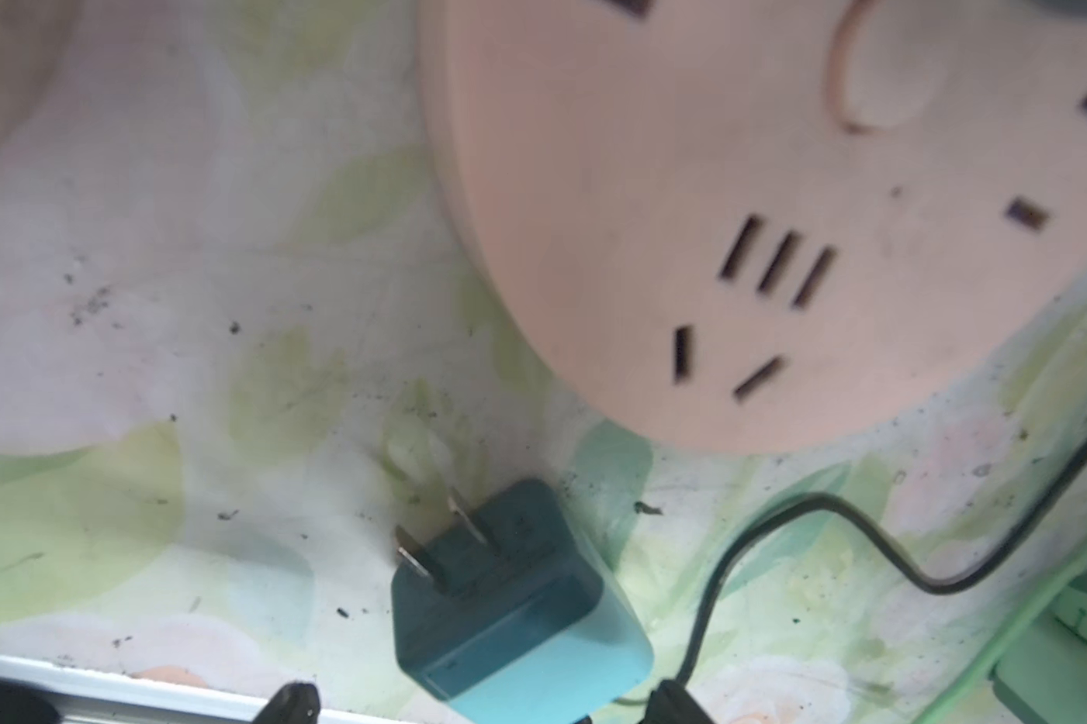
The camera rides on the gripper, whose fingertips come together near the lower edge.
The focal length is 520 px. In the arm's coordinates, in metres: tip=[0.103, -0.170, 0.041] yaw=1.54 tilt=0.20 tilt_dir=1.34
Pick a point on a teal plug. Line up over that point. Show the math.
Teal plug: at (519, 639)
Where the gripper would land: (470, 680)
Offset right in the picture ≈ 0.010 m
Offset up in the picture ≈ 0.009 m
Picture right, in the arm's axes = (cos(yaw), sin(yaw)) = (cos(1.54), sin(1.54)) = (0.031, 1.000)
Picture up, in the arm's axes = (-sin(yaw), cos(yaw)) = (-1.000, 0.031)
Move = offset right × picture right + offset up × picture up = 0.010 × (0.031, 1.000) + 0.009 × (-1.000, 0.031) = (-0.009, 0.010) m
New position = tip + move = (0.103, -0.170) + (-0.009, 0.010) = (0.094, -0.160) m
Distance to move = √((-0.009)² + 0.010²) = 0.013 m
Already lined up (within 0.02 m)? 0.013 < 0.02, so yes
